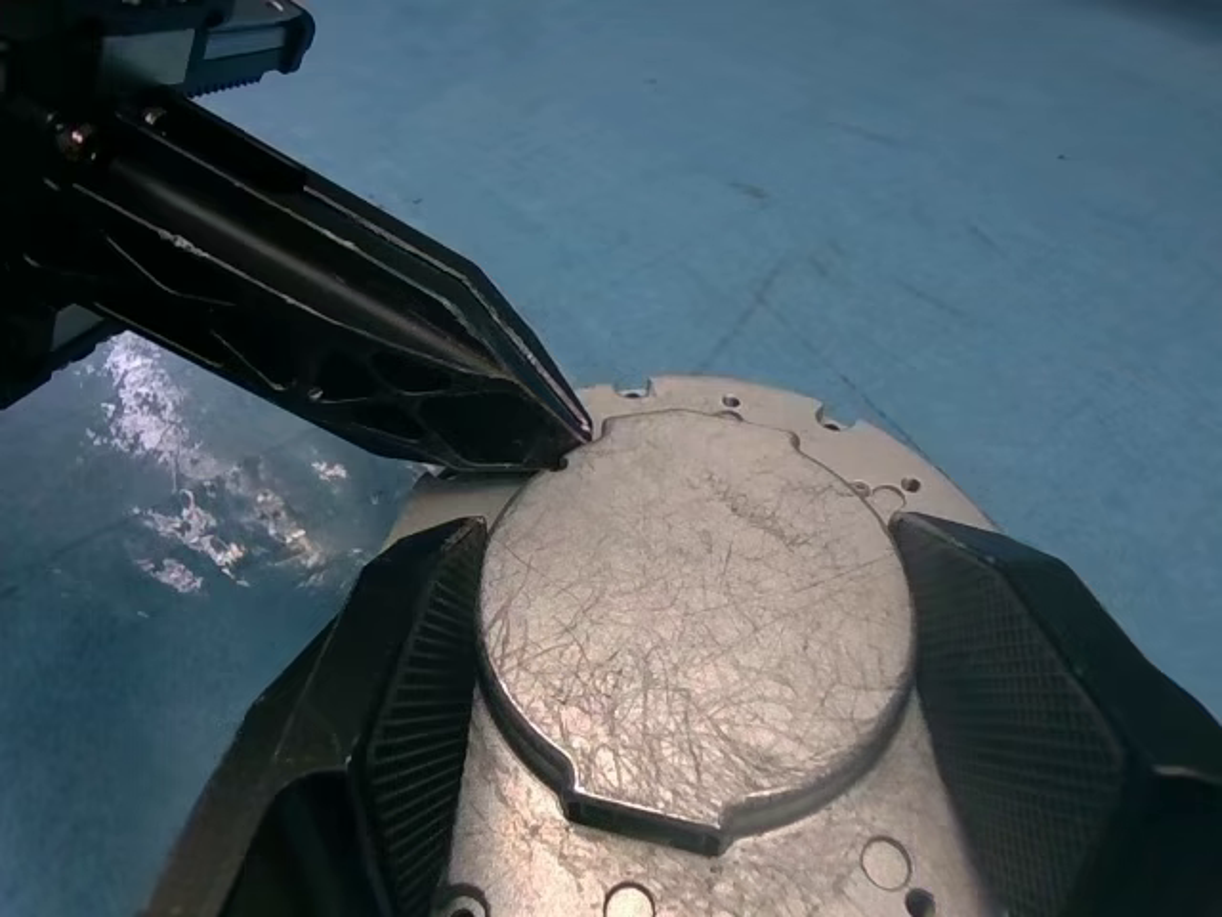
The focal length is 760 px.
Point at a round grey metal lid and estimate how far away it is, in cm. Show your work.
Position in the image: (697, 621)
Opposite edges: (569, 466), (830, 797)
Span in pixels = sqrt((830 - 569)**2 + (797 - 466)**2) = 422 px
True span ~ 5.3 cm
Distance = focal length * true span / span in pixels = 760 * 5.3 / 422 = 9.5 cm
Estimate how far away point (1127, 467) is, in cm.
17.3
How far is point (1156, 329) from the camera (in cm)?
20.6
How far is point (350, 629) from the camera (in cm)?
7.4
